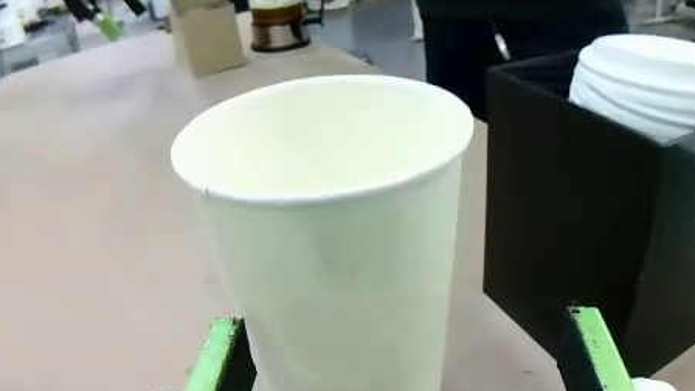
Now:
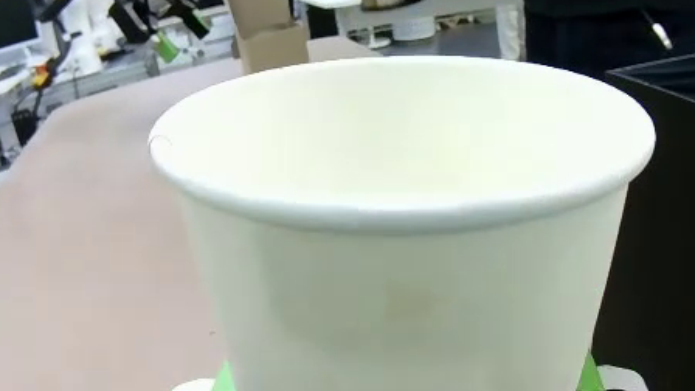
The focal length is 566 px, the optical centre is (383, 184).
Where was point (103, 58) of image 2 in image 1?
[26, 29]
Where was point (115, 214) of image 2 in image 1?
[73, 179]
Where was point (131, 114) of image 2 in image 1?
[70, 86]
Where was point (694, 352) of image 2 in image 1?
[552, 267]
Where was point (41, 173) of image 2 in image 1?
out of view
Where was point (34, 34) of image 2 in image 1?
out of view
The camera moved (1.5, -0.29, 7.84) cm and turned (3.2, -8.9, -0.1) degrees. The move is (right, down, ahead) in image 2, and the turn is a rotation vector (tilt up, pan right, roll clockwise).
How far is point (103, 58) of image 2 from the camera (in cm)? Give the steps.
In image 1: (26, 29)
Lens distortion: too large to triangulate
Estimated depth ~ 241.1 cm
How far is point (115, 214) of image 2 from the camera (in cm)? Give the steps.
In image 1: (73, 179)
Lens distortion: too large to triangulate
Estimated depth ~ 48.0 cm
